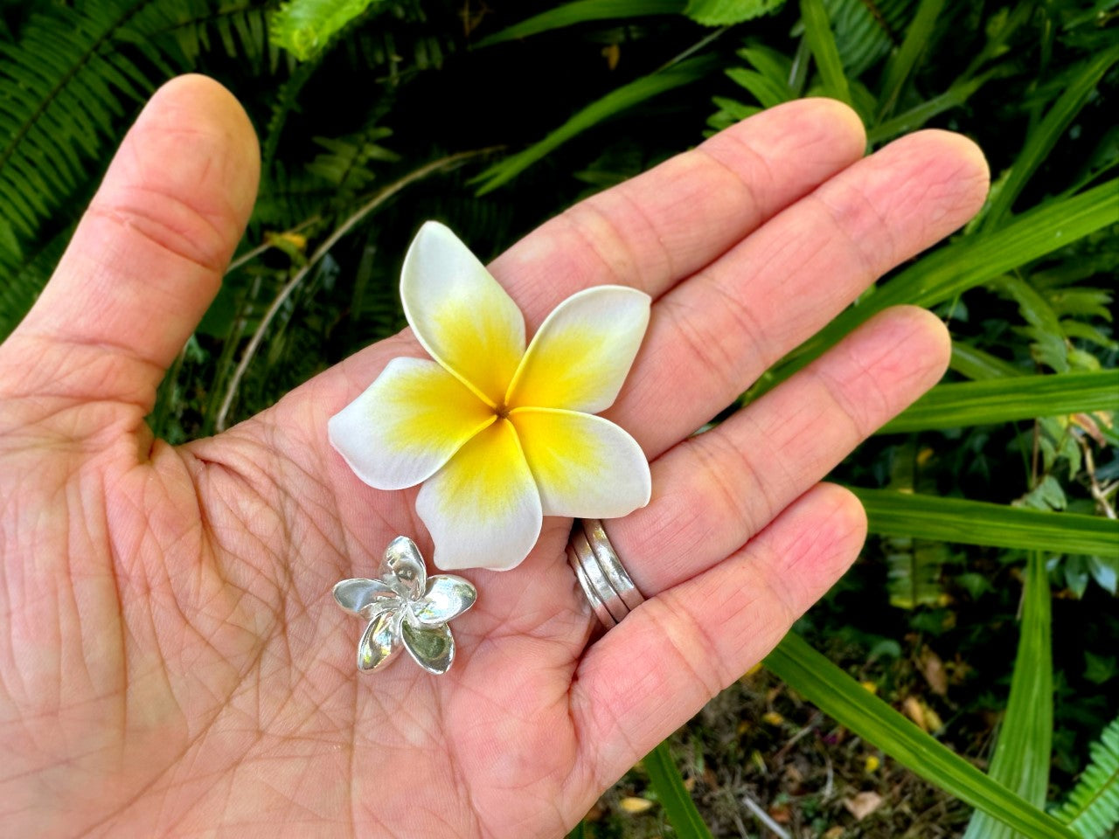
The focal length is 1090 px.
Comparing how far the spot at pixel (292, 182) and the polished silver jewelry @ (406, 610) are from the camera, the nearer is the polished silver jewelry @ (406, 610).
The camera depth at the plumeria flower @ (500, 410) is 20.0 cm.
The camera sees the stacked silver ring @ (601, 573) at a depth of 19.6 cm.
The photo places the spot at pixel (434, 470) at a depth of 18.8 cm.
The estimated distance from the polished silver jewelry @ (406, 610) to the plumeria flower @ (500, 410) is 4.0 cm.
